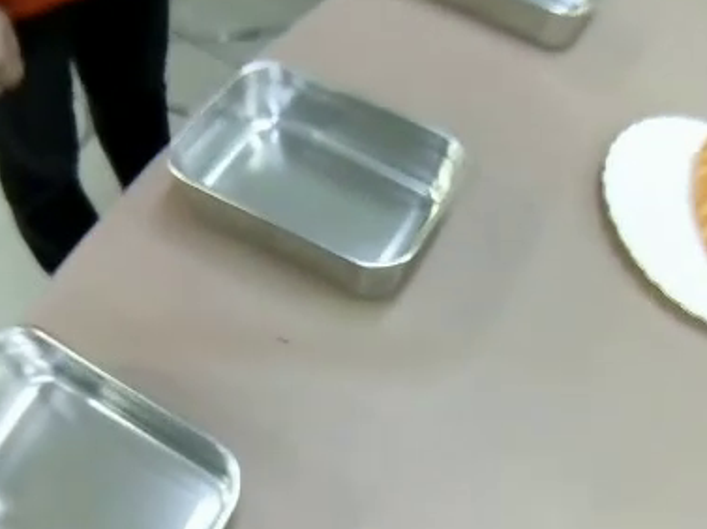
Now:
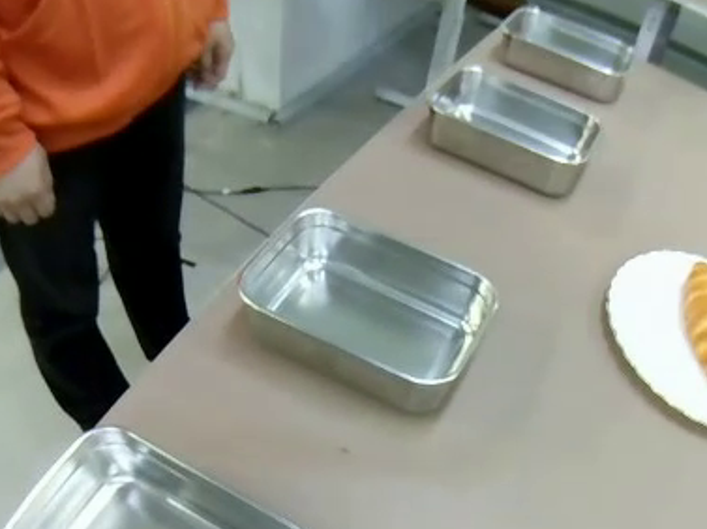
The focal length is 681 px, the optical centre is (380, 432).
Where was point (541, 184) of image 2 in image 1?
[536, 34]
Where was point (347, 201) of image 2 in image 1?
[309, 53]
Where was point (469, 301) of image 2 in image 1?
[438, 165]
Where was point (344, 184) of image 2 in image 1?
[307, 34]
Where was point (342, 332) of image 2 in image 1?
[292, 202]
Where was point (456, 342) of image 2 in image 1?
[421, 213]
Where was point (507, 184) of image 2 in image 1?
[497, 34]
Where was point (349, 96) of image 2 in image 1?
out of view
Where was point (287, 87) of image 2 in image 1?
out of view
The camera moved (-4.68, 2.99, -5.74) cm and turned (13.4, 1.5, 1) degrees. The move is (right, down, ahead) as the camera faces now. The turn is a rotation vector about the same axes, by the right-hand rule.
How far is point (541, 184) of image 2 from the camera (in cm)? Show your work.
In image 1: (536, 34)
Lens distortion: too large to triangulate
Depth by eye ≈ 67.4 cm
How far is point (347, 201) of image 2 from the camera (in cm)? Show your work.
In image 1: (309, 53)
Lens distortion: too large to triangulate
Depth by eye ≈ 64.4 cm
